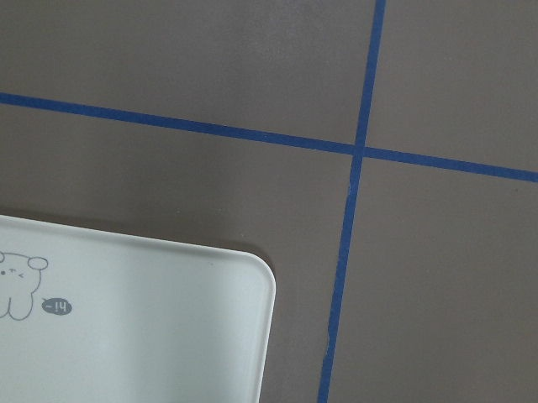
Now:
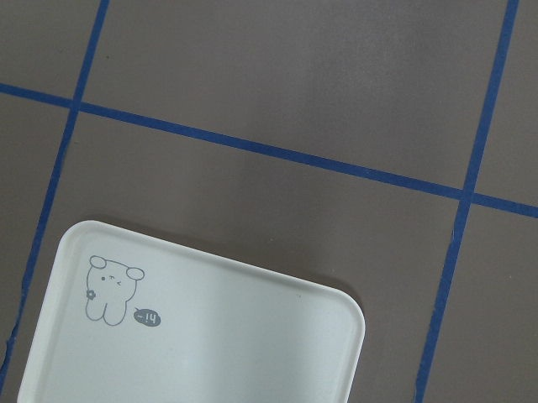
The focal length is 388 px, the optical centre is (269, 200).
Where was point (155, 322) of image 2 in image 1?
[65, 310]
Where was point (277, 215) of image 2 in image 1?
[181, 187]
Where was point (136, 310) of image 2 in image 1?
[44, 300]
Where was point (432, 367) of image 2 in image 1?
[341, 312]
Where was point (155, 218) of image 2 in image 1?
[53, 203]
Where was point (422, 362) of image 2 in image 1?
[332, 309]
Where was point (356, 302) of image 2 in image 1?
[265, 262]
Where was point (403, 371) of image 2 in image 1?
[316, 320]
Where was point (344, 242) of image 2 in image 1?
[249, 206]
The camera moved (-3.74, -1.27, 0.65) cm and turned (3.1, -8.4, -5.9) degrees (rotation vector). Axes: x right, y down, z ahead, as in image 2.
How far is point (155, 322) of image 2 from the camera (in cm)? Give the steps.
In image 1: (65, 310)
Lens distortion: small
Corrected for the turn = (65, 310) rotated by (-3.1, 8.4, 5.9) degrees = (120, 307)
Disparity in x = 120 − 155 = -35 px
Pixels from centre = 120 − 269 = -149 px
Depth = (focal length × move right − pixels from centre × move ahead) / disparity = (388 × (-3.74) − (-149) × 0.65) / (-35) = (-1451.12 − (-96.85)) / (-35) = -1354.27 / (-35) = 38.7 cm
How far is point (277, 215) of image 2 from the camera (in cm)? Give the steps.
In image 1: (181, 187)
Lens distortion: small
Corrected for the turn = (181, 187) rotated by (-3.1, 8.4, 5.9) degrees = (240, 202)
Disparity in x = 240 − 277 = -37 px
Pixels from centre = 240 − 269 = -29 px
Depth = (focal length × move right − pixels from centre × move ahead) / disparity = (388 × (-3.74) − (-29) × 0.65) / (-37) = (-1451.12 − (-18.85)) / (-37) = -1432.27 / (-37) = 38.7 cm
